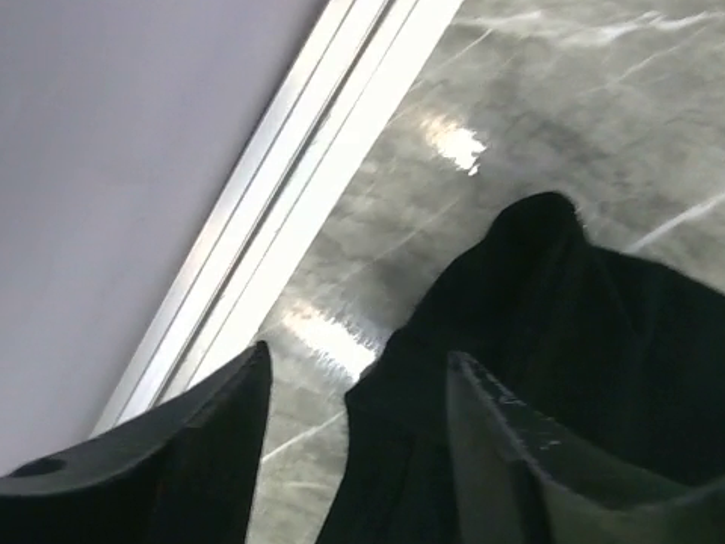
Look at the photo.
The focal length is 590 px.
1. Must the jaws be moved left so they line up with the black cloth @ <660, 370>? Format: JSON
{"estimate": false}
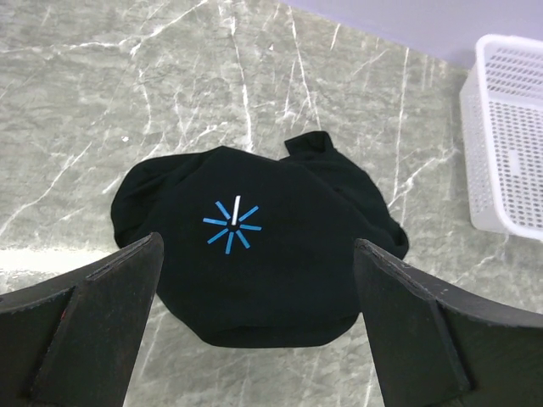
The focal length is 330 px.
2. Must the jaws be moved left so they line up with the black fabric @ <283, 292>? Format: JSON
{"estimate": false}
